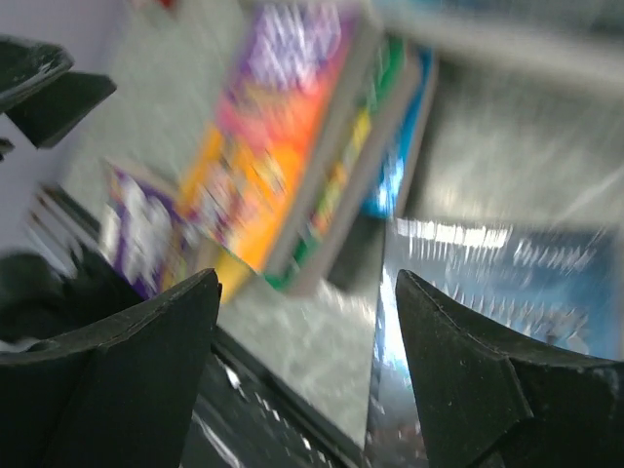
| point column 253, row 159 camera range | 304 millimetres |
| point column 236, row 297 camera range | 396 millimetres |
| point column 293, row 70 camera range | 293 millimetres |
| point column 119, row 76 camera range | 576 millimetres |
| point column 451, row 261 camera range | 274 millimetres |
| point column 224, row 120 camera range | 335 millimetres |
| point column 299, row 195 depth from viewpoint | 273 millimetres |
